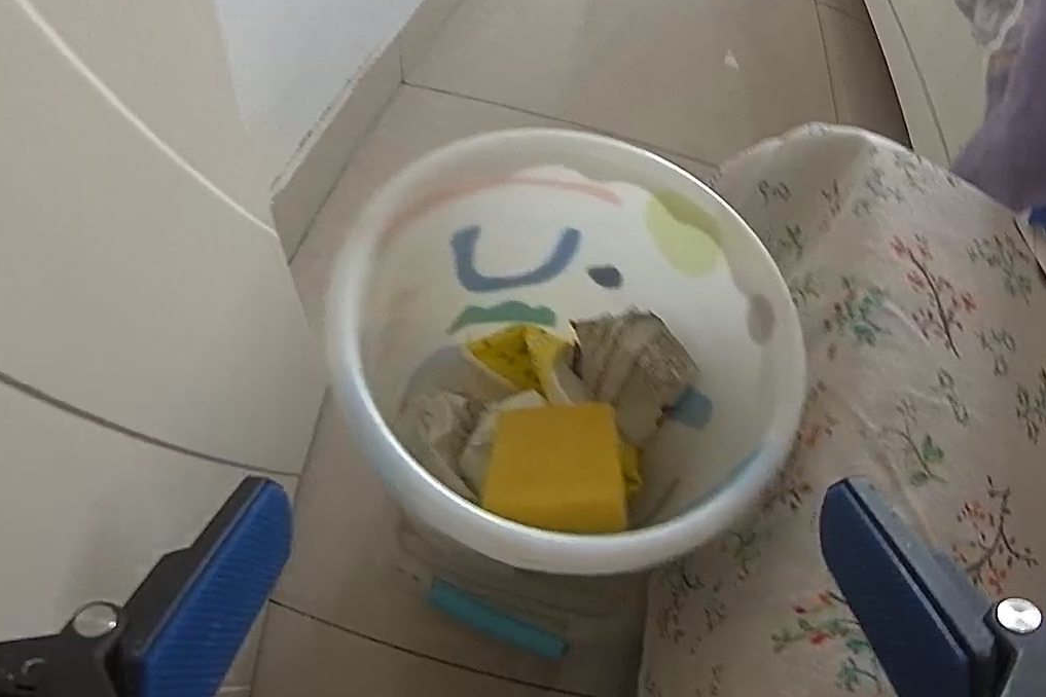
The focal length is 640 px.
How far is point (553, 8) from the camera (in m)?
0.896
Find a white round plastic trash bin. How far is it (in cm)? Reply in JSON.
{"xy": [548, 228], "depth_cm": 32.6}
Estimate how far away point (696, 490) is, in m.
0.276
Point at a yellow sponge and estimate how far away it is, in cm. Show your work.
Position in the image: (554, 466)
Endpoints: (488, 468), (621, 468)
Apparent size = 621 − 488 = 133 px
Physical size ≈ 5.8 cm
Distance from the camera = focal length × physical size / apparent size = 640 × 5.8 / 133 = 27.9 cm
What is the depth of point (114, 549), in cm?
20.8
